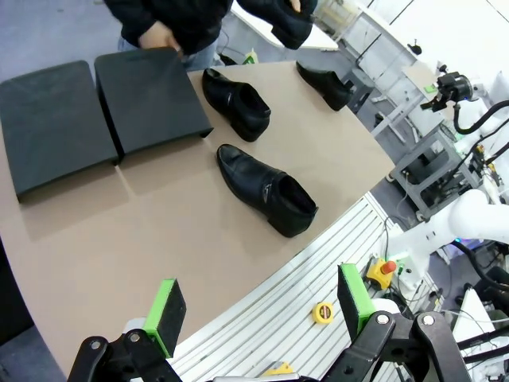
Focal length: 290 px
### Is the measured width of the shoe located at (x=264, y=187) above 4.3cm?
yes

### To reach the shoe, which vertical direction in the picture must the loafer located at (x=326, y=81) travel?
down

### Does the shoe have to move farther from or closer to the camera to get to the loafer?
farther

